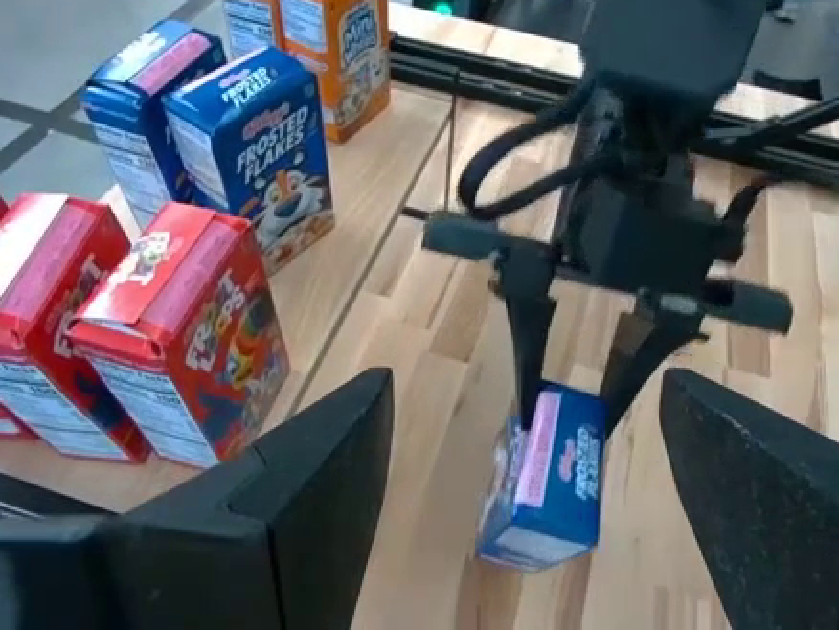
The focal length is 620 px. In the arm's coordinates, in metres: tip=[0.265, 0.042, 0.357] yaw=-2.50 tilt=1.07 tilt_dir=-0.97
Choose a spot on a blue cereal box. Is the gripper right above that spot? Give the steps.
Blue cereal box: at (175, 54)
Where the gripper would land: below the image
Offset right in the image ≈ -0.170 m
Offset up in the image ≈ 0.262 m
Image right, in the arm's axes = (cos(yaw), sin(yaw)) = (cos(-2.50), sin(-2.50)) = (-0.801, -0.598)
Image up, in the arm's axes = (-sin(yaw), cos(yaw)) = (0.598, -0.801)
Move = offset right × image right + offset up × image up = -0.170 × (-0.801, -0.598) + 0.262 × (0.598, -0.801) = (0.293, -0.108) m
Target = tip + move = (0.265, 0.042) + (0.293, -0.108) = (0.558, -0.066) m
Distance to move = √(0.293² + (-0.108)²) = 0.312 m
Lined up (within 0.02 m)? 0.312 ≥ 0.02, so no
